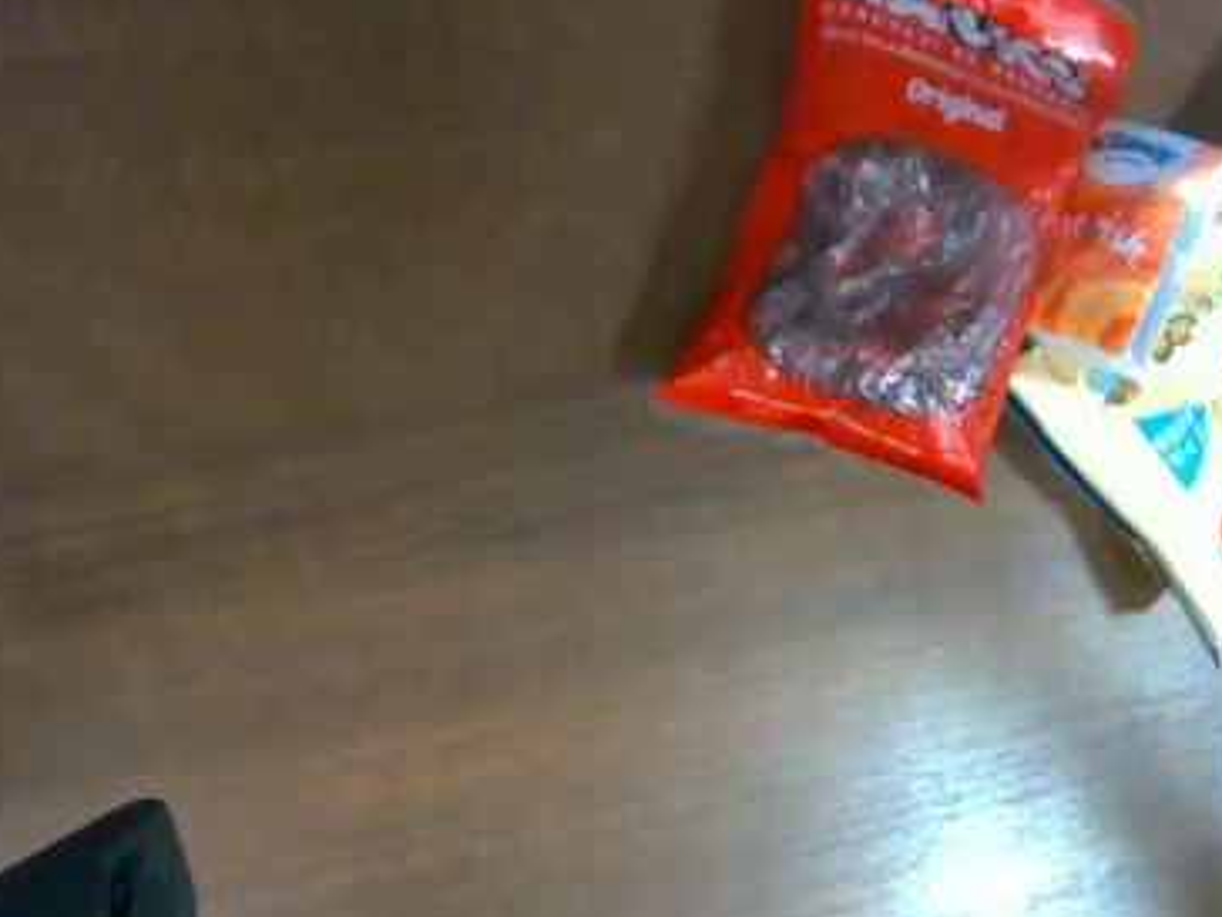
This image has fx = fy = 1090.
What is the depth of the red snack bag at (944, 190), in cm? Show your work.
Actual size ≈ 8.7 cm
Opposite edges: (778, 135), (1055, 227)
Size in pixels = √((1055 - 778)² + (227 - 135)²) = 292 px
Depth = focal length × actual size / size in pixels = 1090 × 8.7 / 292 = 32.5 cm
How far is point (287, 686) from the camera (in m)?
0.321
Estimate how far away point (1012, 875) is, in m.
0.413
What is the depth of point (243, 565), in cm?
31.2
